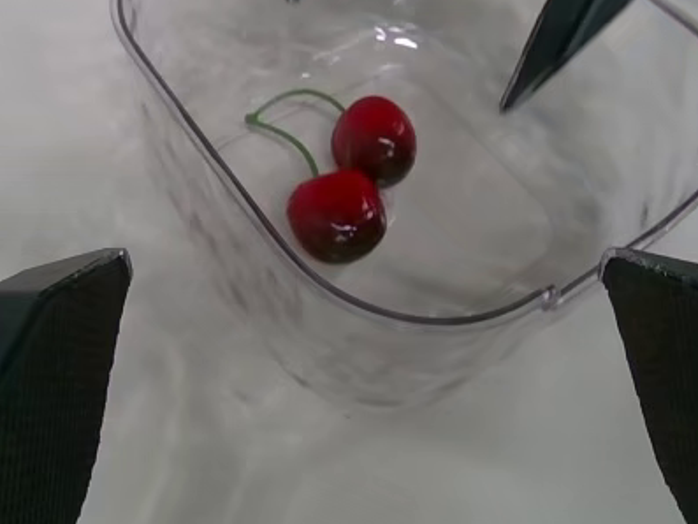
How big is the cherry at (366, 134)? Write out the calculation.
Physical span ≈ 3.0 cm
Opposite edges: (337, 121), (414, 156)
Apparent span = √((414 - 337)² + (156 - 121)²) = 85 px
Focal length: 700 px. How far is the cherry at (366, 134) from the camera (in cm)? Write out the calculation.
Depth = focal length × physical span / apparent span = 700 × 3.0 / 85 = 24.7 cm
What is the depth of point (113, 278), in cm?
9.5
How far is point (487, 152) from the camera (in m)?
0.266
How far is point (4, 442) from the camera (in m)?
0.062
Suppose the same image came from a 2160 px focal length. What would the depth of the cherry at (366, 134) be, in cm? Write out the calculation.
Depth = focal length × physical span / apparent span = 2160 × 3.0 / 85 = 76.2 cm
